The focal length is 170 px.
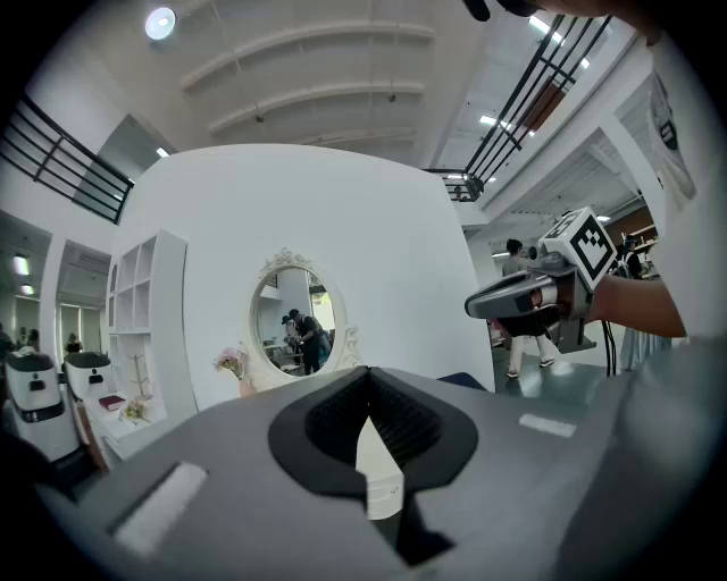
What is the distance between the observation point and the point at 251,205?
34.32 inches

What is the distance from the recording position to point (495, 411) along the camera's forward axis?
0.167 feet

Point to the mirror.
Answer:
(294, 330)

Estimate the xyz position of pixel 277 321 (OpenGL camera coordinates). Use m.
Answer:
(-0.448, -0.166, -0.814)

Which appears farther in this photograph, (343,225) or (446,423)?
(343,225)

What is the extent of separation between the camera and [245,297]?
781 millimetres

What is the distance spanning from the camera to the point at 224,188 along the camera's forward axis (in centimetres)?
89.4

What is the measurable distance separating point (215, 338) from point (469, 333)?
1.374 m

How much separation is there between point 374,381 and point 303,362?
0.812 metres

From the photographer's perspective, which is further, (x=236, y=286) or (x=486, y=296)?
(x=236, y=286)

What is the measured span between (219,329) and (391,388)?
3.452 ft

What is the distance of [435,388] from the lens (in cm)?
7.8

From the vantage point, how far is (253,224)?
850mm

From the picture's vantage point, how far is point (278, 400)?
0.214 ft

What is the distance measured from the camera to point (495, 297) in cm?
16.6

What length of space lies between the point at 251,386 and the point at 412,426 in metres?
0.976

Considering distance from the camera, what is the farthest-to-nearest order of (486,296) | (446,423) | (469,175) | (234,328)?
(469,175)
(234,328)
(486,296)
(446,423)

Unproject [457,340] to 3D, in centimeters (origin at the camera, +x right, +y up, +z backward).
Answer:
(47.4, -26.8, -80.4)
